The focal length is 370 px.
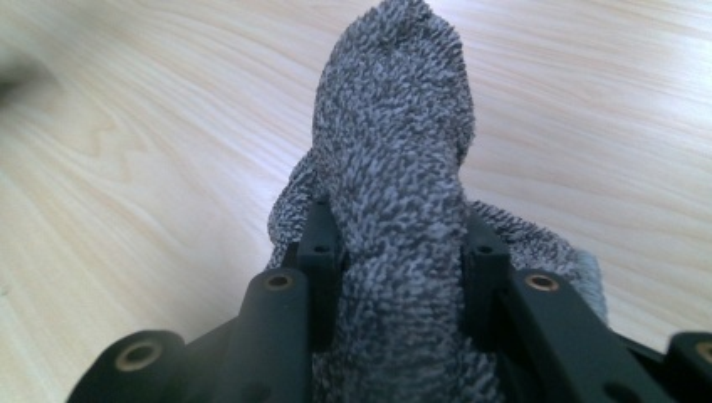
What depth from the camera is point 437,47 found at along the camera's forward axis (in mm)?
88

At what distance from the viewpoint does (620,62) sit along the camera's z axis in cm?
19.8

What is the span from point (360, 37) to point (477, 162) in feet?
0.377

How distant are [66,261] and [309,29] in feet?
0.706

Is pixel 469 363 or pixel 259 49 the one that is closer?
pixel 469 363

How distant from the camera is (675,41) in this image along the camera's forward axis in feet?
0.649

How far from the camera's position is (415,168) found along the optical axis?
7.8 centimetres

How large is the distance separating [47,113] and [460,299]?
1.118ft

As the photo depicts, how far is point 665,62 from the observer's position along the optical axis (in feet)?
0.632

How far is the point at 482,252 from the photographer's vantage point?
76 mm

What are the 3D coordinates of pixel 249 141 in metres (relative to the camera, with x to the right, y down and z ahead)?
(-0.065, -0.036, 0.225)

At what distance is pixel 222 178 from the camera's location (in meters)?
0.215

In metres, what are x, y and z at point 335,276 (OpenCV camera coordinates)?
(-0.004, 0.015, 0.075)

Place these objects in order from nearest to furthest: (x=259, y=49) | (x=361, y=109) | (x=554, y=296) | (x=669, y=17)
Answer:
(x=554, y=296) → (x=361, y=109) → (x=669, y=17) → (x=259, y=49)

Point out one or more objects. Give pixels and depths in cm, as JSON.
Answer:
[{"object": "grey towelling cloth", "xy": [395, 168], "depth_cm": 7.8}]

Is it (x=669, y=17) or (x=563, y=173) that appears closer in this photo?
(x=563, y=173)

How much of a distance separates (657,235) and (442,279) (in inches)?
5.42

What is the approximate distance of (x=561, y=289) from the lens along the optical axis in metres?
0.068
